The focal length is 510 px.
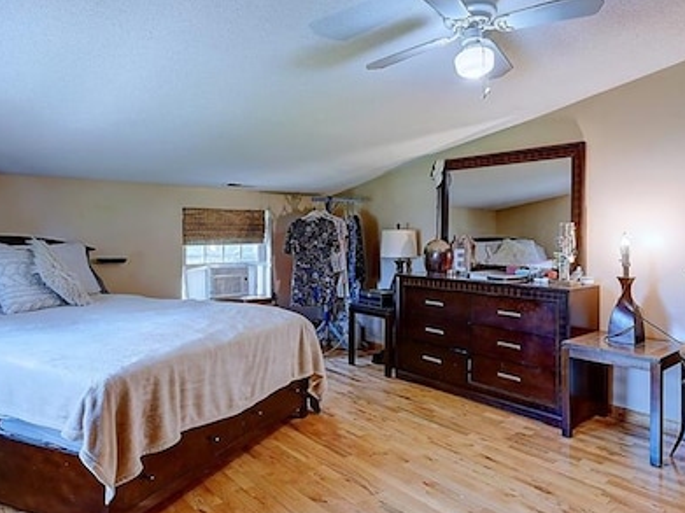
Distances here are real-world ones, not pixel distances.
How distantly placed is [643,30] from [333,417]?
2952mm

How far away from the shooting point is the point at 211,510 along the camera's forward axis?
2400 millimetres

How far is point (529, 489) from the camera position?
97.6 inches

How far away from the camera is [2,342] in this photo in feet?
8.06

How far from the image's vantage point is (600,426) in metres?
3.27

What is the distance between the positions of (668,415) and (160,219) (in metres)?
4.29

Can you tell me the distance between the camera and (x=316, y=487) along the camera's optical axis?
8.45ft

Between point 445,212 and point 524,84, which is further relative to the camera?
point 445,212

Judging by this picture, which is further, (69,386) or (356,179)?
(356,179)

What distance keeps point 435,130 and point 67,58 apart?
99.4 inches

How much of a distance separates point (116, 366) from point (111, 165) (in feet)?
7.64

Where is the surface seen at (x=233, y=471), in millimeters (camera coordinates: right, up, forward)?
(-549, -1105, 2768)

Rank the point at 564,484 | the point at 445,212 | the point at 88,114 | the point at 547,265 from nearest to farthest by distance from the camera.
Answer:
the point at 564,484 → the point at 88,114 → the point at 547,265 → the point at 445,212

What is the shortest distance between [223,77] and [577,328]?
2.66 metres

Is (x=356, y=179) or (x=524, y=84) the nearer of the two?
(x=524, y=84)

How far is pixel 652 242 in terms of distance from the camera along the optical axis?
3.23m

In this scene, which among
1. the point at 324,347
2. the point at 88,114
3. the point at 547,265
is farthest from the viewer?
the point at 324,347

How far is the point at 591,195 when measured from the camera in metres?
3.55

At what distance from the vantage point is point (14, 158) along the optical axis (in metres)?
3.59

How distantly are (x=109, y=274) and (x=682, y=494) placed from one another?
14.2ft

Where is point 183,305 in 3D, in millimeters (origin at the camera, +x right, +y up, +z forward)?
(-1047, -317, 3540)

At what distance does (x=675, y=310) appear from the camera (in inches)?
124

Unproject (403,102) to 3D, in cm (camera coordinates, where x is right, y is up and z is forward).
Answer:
(41, 101, 328)
